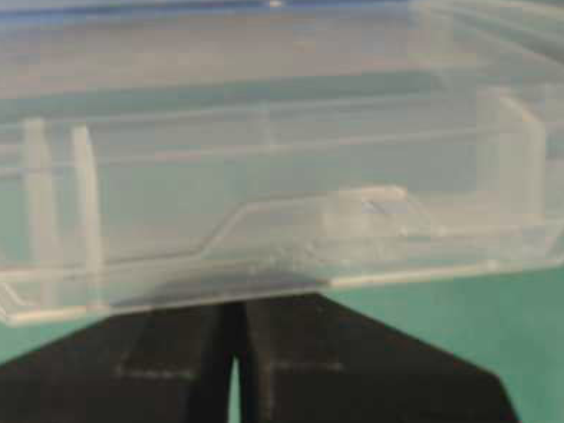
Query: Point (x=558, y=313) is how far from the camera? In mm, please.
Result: 348 mm.
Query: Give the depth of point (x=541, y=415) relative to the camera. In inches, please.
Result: The camera is 14.1 in from point (x=541, y=415).
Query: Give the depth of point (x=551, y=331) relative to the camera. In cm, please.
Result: Approximately 35.0 cm.
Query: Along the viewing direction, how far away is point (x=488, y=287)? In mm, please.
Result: The depth is 339 mm.
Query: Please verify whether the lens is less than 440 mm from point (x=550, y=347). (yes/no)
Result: Yes.
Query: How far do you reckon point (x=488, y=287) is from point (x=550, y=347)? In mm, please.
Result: About 37 mm, straight-line.
